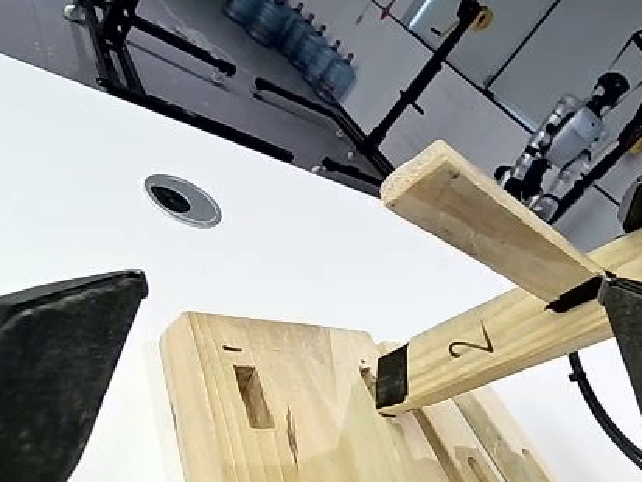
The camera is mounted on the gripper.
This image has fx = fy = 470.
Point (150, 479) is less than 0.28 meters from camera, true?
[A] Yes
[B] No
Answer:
[A] Yes
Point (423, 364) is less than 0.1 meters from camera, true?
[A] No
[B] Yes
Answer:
[A] No
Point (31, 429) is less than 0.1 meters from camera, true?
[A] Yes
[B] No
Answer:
[A] Yes
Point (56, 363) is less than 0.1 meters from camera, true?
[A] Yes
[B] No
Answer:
[A] Yes
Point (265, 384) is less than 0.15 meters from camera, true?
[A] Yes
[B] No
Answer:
[B] No
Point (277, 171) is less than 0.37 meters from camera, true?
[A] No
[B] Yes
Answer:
[A] No
